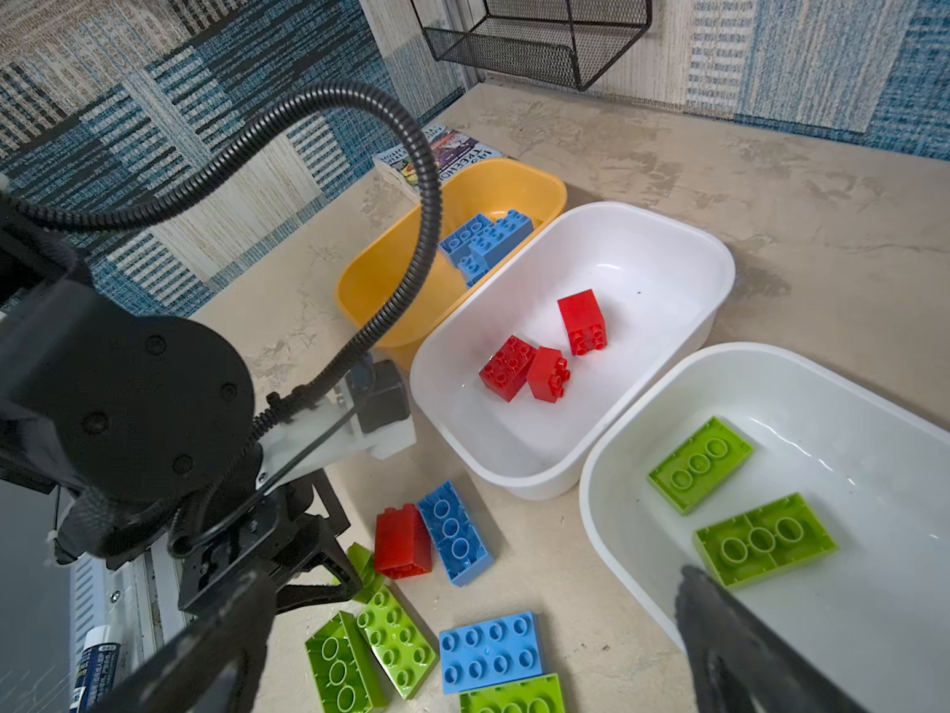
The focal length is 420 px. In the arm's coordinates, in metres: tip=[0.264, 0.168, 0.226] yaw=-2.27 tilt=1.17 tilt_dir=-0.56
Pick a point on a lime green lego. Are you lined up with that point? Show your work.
Lime green lego: pixel (405, 654)
Going straight down, the gripper lands at: (576, 675)
Offset right in the picture ≈ -0.112 m
Offset up in the picture ≈ 0.013 m
Picture right, in the arm's axes = (cos(yaw), sin(yaw)) = (cos(-2.27), sin(-2.27)) = (-0.644, -0.765)
Picture up, in the arm's axes = (-sin(yaw), cos(yaw)) = (0.765, -0.644)
Move = offset right · picture right + offset up · picture up = -0.112 · (-0.644, -0.765) + 0.013 · (0.765, -0.644) = (0.082, 0.077) m
Goal = tip + move = (0.264, 0.168) + (0.082, 0.077) = (0.346, 0.245) m
Distance to move = √(0.082² + 0.077²) = 0.112 m
Lined up (within 0.02 m)? 0.112 ≥ 0.02, so no
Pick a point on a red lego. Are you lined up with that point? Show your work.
Red lego: pixel (402, 534)
Going straight down, the gripper lands at: (576, 675)
Offset right in the picture ≈ -0.112 m
Offset up in the picture ≈ 0.081 m
Picture right, in the arm's axes = (cos(yaw), sin(yaw)) = (cos(-2.27), sin(-2.27)) = (-0.644, -0.765)
Picture up, in the arm's axes = (-sin(yaw), cos(yaw)) = (0.765, -0.644)
Move = offset right · picture right + offset up · picture up = -0.112 · (-0.644, -0.765) + 0.081 · (0.765, -0.644) = (0.134, 0.034) m
Goal = tip + move = (0.264, 0.168) + (0.134, 0.034) = (0.398, 0.202) m
Distance to move = √(0.134² + 0.034²) = 0.138 m
Lined up (within 0.02 m)? 0.138 ≥ 0.02, so no
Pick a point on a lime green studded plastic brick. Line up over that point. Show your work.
Lime green studded plastic brick: pixel (770, 539)
Going straight down, the gripper lands at: (576, 675)
Offset right in the picture ≈ 0.122 m
Offset up in the picture ≈ 0.054 m
Picture right, in the arm's axes = (cos(yaw), sin(yaw)) = (cos(-2.27), sin(-2.27)) = (-0.644, -0.765)
Picture up, in the arm's axes = (-sin(yaw), cos(yaw)) = (0.765, -0.644)
Move = offset right · picture right + offset up · picture up = 0.122 · (-0.644, -0.765) + 0.054 · (0.765, -0.644) = (-0.037, -0.128) m
Goal = tip + move = (0.264, 0.168) + (-0.037, -0.128) = (0.227, 0.040) m
Distance to move = √((-0.037)² + (-0.128)²) = 0.133 m
Lined up to begin with (within 0.02 m)? 0.133 ≥ 0.02, so no
